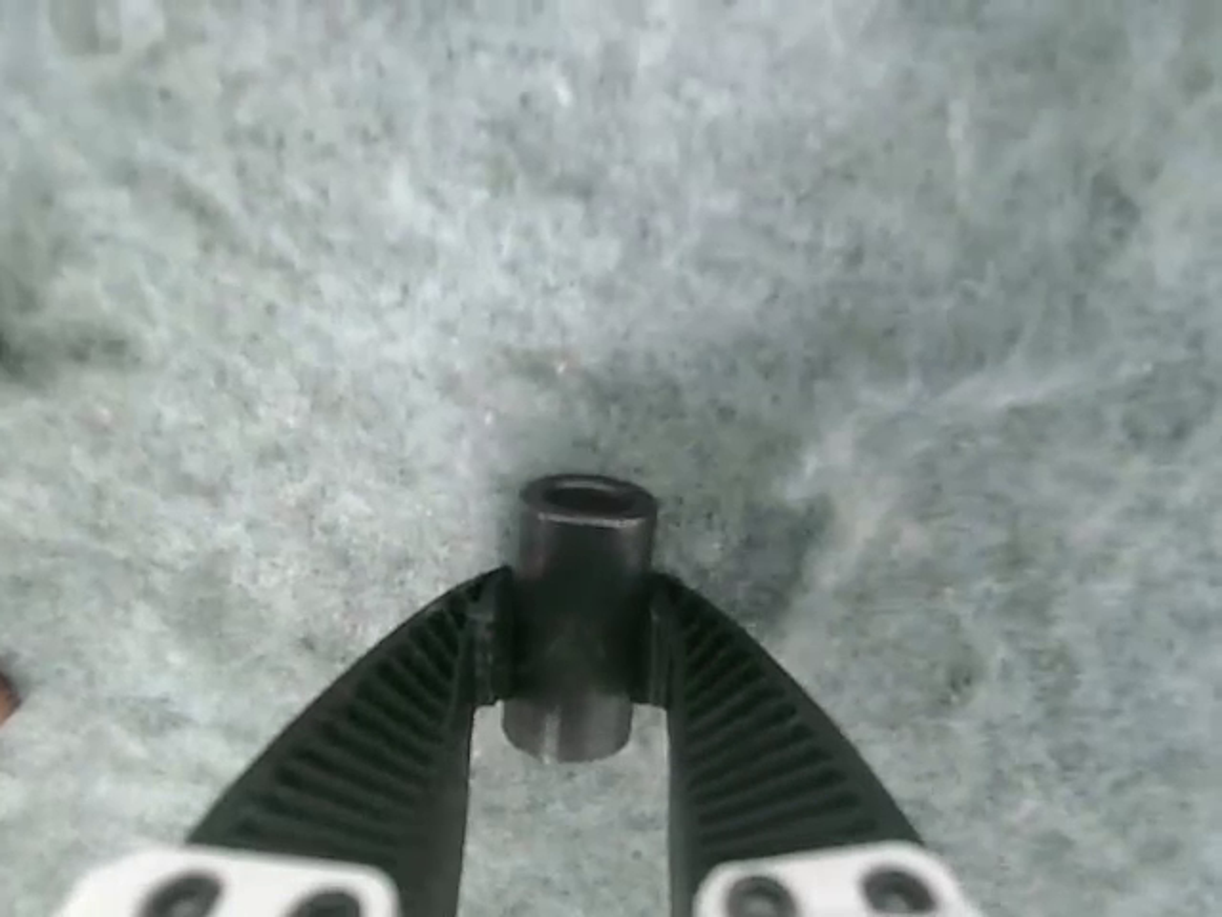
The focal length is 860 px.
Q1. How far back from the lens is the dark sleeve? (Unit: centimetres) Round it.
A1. I'd say 11 centimetres.

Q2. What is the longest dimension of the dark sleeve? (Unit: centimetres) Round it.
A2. close to 4 centimetres

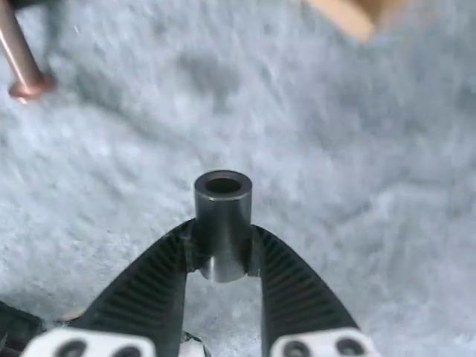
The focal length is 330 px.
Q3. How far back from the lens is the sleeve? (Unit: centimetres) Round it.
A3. I'd say 10 centimetres.

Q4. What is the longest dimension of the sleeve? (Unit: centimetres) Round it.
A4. close to 4 centimetres

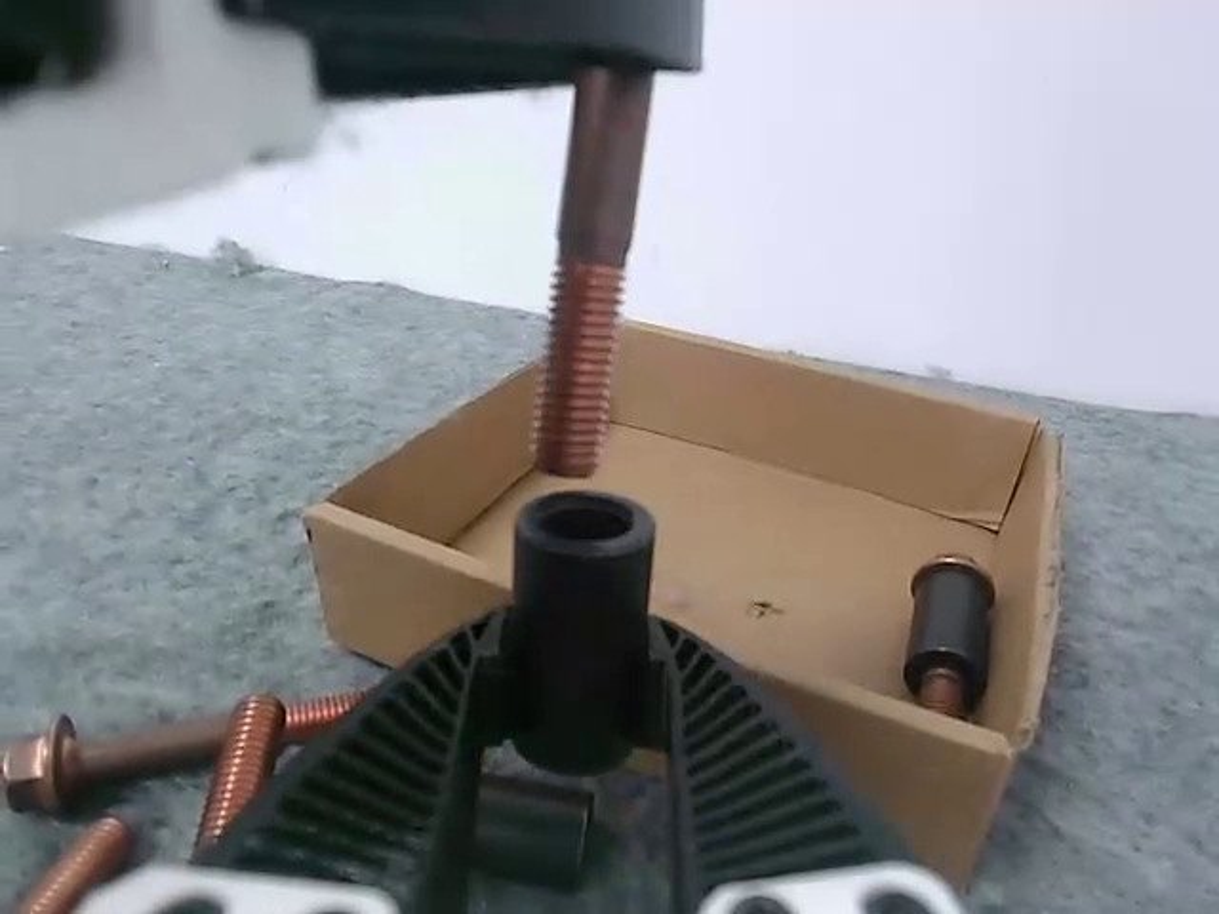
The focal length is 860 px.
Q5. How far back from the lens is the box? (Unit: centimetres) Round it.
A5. I'd say 15 centimetres.

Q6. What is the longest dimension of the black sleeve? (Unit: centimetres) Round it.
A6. close to 4 centimetres

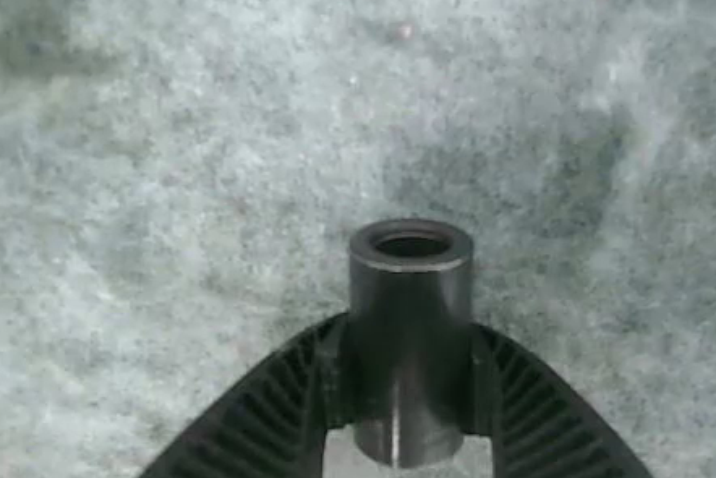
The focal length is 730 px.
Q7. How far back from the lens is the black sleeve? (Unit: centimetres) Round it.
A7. I'd say 11 centimetres.

